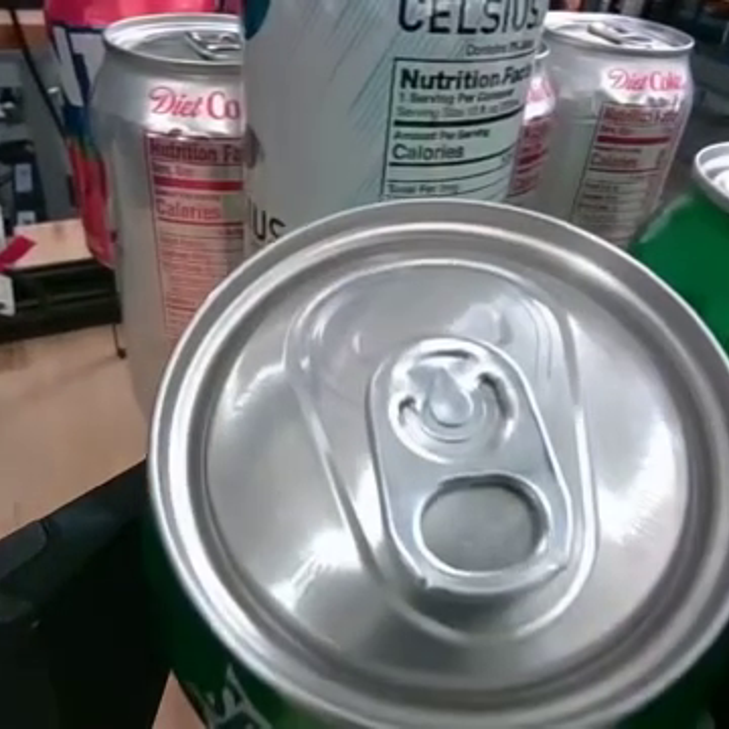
Which way — right or left — should the gripper move to line up with the silver Diet Coke can at pixel (167, 92)? Format: JSON Answer: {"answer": "left"}
Based on this camera view, which vertical direction (up or down) moves the gripper away from the silver Diet Coke can at pixel (167, 92)? Format: JSON Answer: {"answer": "down"}
